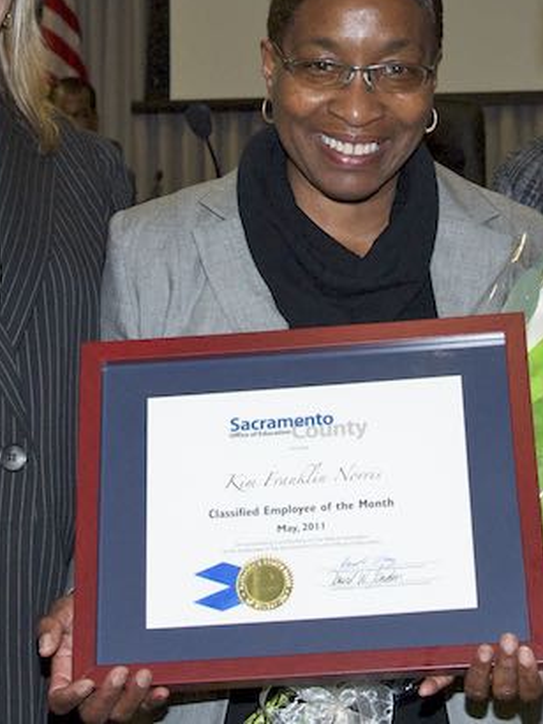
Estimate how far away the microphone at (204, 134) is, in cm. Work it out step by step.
Edges: (193, 102), (218, 178)
Physical size parallel to the image plane ≈ 20.8 cm
Size in pixels = sqrt((218 - 193)^2 + (178 - 102)^2) = 80 px
Focal length ≈ 1570 px
Distance = focal length * physical size / size in pixels = 1570 * 20.8 / 80 = 408.2 cm
